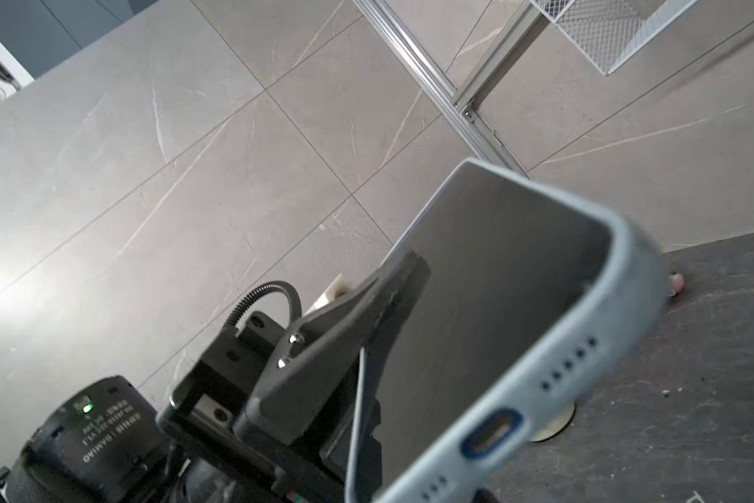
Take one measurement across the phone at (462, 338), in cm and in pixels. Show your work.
Physical size ≈ 7.3 cm
Edges: (349, 453), (597, 204)
Size in the image = √((597 − 349)² + (453 − 204)²) = 351 px
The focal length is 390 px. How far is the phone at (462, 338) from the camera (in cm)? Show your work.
Distance from the camera = focal length × physical size ÷ size in the image = 390 × 7.3 ÷ 351 = 8.1 cm
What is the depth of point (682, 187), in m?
0.59
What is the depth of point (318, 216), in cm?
74.3
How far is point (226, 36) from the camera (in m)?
0.76
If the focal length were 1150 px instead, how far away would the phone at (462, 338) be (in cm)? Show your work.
Distance from the camera = focal length × physical size ÷ size in the image = 1150 × 7.3 ÷ 351 = 23.9 cm
